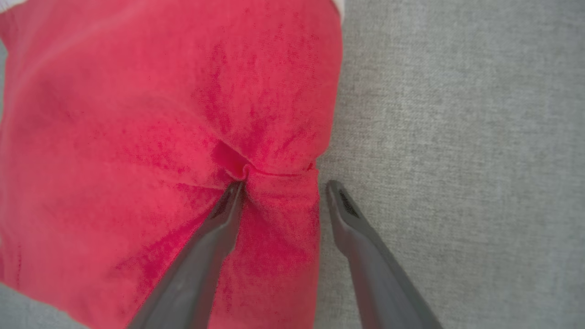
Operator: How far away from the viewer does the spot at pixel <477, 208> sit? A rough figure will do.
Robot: 9 centimeters.
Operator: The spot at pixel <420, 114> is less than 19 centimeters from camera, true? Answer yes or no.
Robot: Yes.
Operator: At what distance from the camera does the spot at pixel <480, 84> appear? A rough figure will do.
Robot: 9 centimeters.
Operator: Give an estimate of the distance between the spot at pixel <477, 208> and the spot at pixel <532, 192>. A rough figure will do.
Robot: 2 centimeters.
